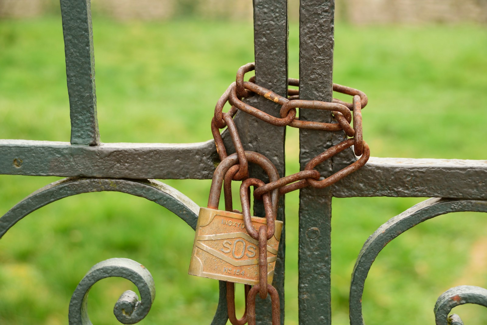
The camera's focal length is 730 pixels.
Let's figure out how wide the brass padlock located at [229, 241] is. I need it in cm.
6.3
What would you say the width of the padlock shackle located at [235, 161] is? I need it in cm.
4.6
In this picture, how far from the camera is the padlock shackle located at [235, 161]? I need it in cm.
49.0
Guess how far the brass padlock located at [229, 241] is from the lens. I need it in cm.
48.5
